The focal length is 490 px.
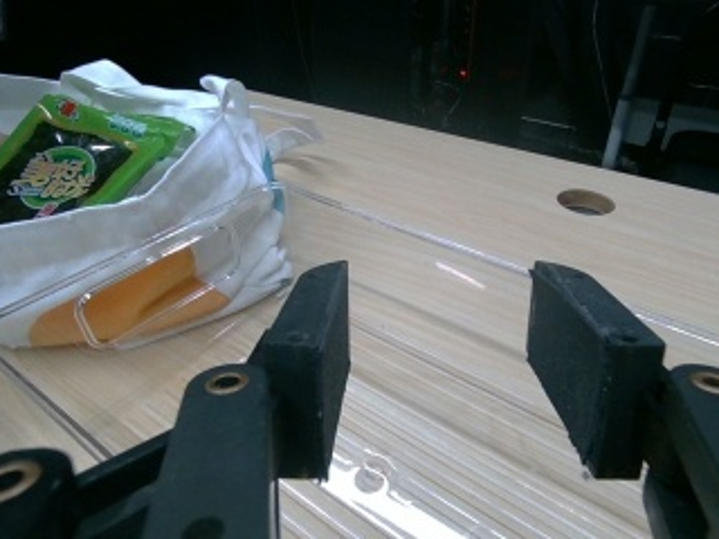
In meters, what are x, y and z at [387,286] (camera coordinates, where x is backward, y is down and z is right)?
(-0.327, 0.011, 0.019)

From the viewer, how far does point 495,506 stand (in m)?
0.200

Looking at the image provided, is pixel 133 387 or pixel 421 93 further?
pixel 421 93

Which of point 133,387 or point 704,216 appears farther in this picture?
point 704,216

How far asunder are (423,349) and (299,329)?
209mm

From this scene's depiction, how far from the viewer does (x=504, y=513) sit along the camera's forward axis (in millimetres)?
197

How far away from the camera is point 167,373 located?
0.273 metres

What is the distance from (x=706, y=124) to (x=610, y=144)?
28.2 cm

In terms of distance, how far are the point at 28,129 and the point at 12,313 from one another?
0.565ft

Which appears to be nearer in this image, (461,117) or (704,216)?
(704,216)

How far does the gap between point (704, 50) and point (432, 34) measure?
3.727 feet

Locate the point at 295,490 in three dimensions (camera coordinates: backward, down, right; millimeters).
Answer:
(-212, 95, -27)

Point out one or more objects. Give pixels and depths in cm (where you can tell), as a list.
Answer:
- green seaweed snack packet (57,158): 34.6 cm
- clear plastic bin (508,371)
- white tote bag (183,169): 24.7 cm

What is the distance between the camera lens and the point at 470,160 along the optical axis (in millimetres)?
496

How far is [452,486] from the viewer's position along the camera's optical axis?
0.209 metres

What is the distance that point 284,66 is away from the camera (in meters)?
1.657

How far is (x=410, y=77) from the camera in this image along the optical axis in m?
1.822

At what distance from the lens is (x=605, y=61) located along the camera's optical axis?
1716mm
